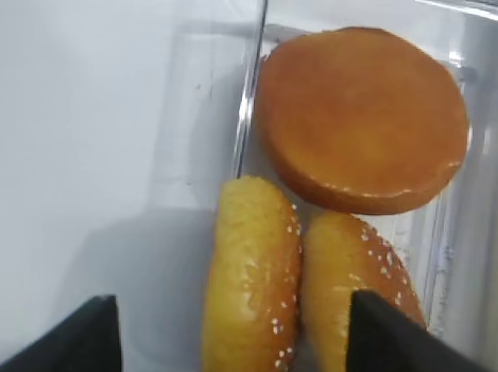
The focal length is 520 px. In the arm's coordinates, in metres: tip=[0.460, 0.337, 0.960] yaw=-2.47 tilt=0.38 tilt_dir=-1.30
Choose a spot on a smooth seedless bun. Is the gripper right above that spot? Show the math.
Smooth seedless bun: pixel (361, 118)
Going straight down, the gripper lands at: (210, 316)
Error right in the picture ≈ 0.072 m
Error up in the picture ≈ 0.073 m
Picture right, in the arm's axes = (cos(yaw), sin(yaw)) = (cos(-2.47), sin(-2.47)) = (-0.783, -0.622)
Picture up, in the arm's axes = (-sin(yaw), cos(yaw)) = (0.622, -0.783)
Move = error right × picture right + error up × picture up = 0.072 × (-0.783, -0.622) + 0.073 × (0.622, -0.783) = (-0.011, -0.102) m
New position = tip + move = (0.460, 0.337) + (-0.011, -0.102) = (0.449, 0.235) m
Distance to move = √((-0.011)² + (-0.102)²) = 0.103 m
Lined up (within 0.02 m)? 0.103 ≥ 0.02, so no
